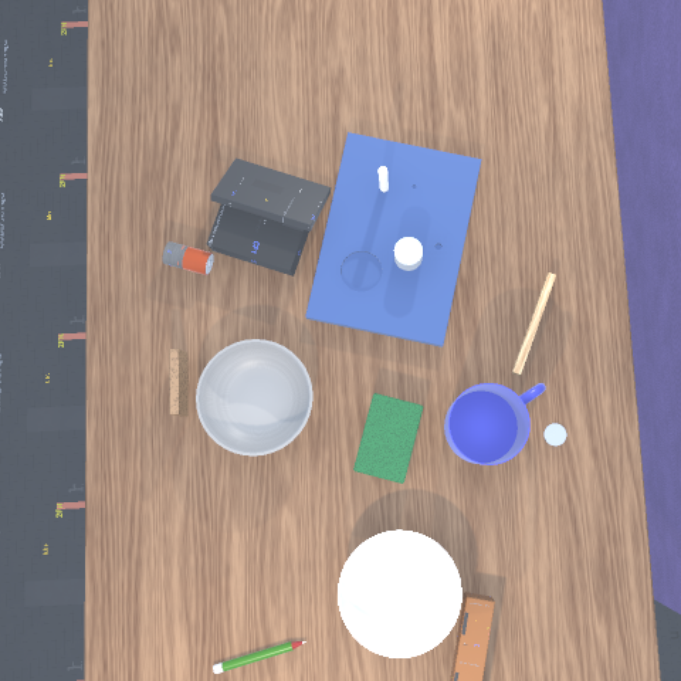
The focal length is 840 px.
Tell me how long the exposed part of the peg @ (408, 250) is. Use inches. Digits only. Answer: 1.1
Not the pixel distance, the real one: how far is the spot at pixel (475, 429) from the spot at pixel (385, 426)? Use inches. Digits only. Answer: 4.0
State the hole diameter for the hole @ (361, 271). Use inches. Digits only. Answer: 1.8
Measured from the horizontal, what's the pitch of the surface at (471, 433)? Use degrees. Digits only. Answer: 0
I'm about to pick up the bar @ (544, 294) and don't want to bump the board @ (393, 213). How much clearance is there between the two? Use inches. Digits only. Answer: 3.2
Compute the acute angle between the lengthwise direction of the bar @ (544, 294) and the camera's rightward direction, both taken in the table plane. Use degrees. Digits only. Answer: 69
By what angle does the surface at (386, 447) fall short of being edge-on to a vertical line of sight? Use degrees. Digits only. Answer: 90
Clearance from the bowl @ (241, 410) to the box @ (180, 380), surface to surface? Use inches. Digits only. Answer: 0.7
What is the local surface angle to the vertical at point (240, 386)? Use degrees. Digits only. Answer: 88
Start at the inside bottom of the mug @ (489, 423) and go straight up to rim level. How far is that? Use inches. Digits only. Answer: 3.4
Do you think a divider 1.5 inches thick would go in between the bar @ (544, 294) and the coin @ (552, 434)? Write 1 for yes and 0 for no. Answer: 1
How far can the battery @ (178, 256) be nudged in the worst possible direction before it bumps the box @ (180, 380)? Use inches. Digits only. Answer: 3.5
